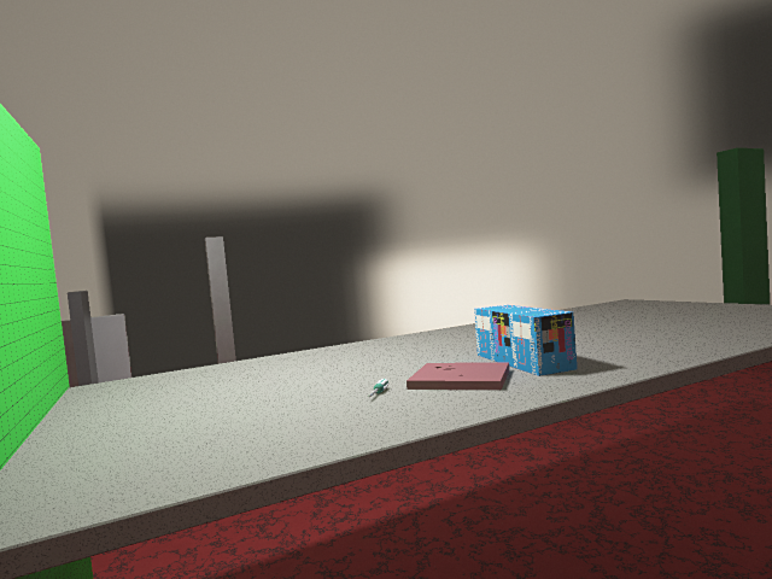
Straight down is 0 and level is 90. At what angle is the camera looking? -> 87 degrees
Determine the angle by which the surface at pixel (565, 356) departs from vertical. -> 0 degrees
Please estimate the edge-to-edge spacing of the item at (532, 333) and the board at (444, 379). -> 0.017 metres
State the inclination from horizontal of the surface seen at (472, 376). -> 2 degrees
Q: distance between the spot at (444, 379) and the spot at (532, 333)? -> 0.179 metres
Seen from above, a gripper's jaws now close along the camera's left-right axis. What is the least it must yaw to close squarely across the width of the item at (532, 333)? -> 17 degrees
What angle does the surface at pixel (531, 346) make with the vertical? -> 0 degrees
